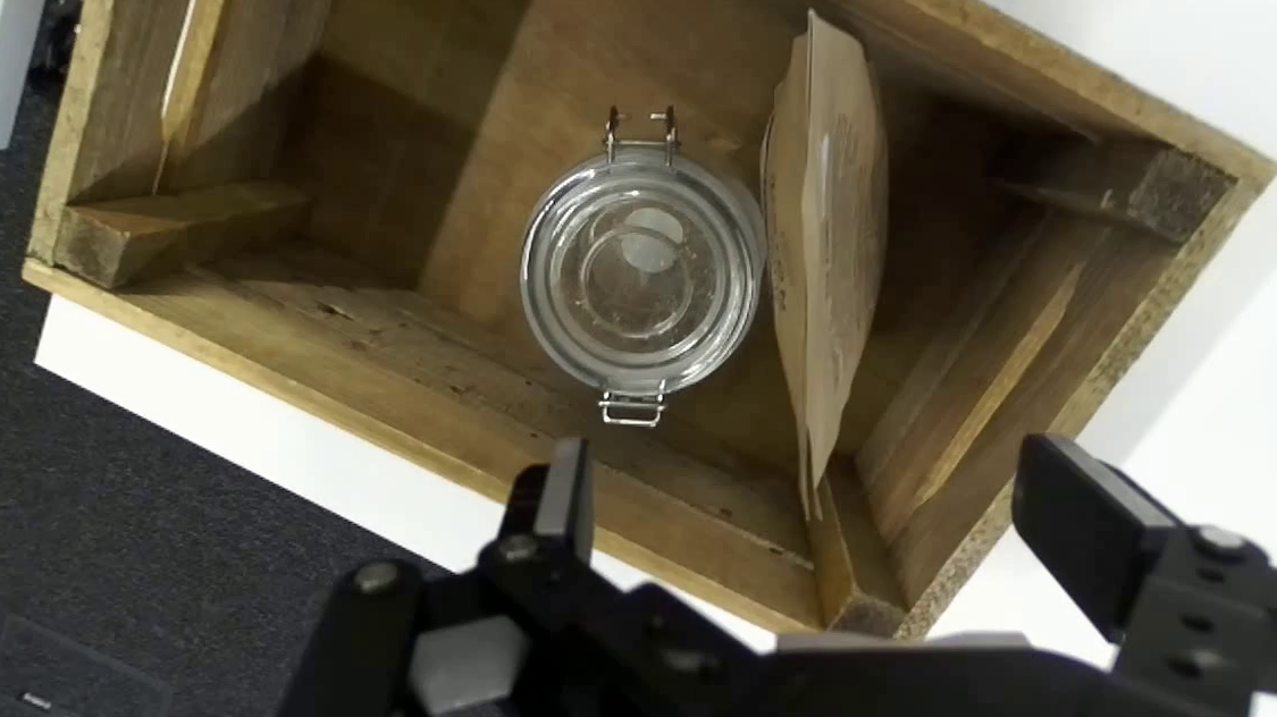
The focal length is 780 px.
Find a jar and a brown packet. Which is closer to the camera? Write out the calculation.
Jar: at (641, 269), depth ≈ 29.6 cm
Brown packet: at (823, 155), depth ≈ 19.7 cm
Comparison: 19.7 < 29.6
Answer: brown packet
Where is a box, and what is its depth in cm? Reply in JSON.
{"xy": [328, 114], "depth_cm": 38.7}
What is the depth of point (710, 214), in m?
0.290
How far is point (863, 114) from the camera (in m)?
0.238
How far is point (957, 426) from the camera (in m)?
0.326
